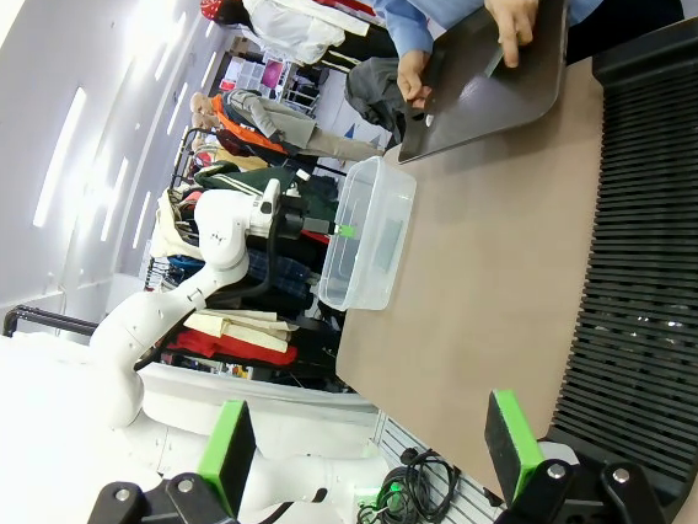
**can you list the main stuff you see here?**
robot arm, clear bin, dark tray, black ribbed rack, table, clothes, cables

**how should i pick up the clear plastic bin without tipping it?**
grip opposite sides, keep it level

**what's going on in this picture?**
a white robot arm reaches over a clear plastic bin on a tan table while a person holds a dark tray, with racks of clothes in the background.

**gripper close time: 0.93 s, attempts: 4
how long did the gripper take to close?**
0.93 s

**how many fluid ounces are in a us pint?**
there are 16 us fluid ounces in a us pint.

**Is the separation between the surface at (259,6) and the camera under 400 centimetres? (Y/N)**
Y.

